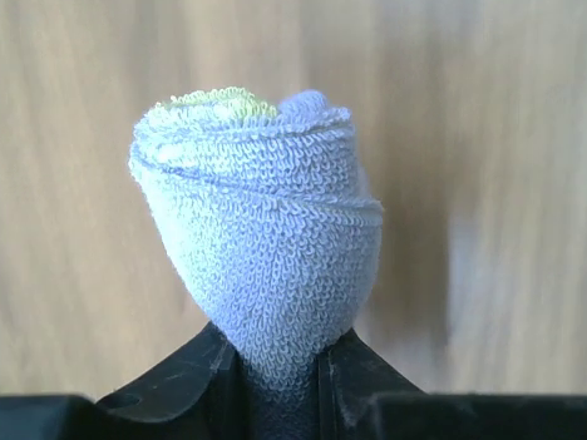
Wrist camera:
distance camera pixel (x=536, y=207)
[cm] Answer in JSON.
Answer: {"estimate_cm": 17.7}
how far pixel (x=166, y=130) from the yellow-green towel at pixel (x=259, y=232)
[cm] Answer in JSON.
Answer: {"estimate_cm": 2.6}
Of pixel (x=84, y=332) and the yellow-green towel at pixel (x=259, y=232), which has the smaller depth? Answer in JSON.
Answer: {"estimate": "yellow-green towel at pixel (x=259, y=232)"}
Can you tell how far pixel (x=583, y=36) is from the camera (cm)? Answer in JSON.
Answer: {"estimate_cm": 15.6}
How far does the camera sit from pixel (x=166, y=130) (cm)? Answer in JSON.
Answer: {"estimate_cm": 9.2}
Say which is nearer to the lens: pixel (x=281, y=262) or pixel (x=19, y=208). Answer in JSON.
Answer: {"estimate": "pixel (x=281, y=262)"}
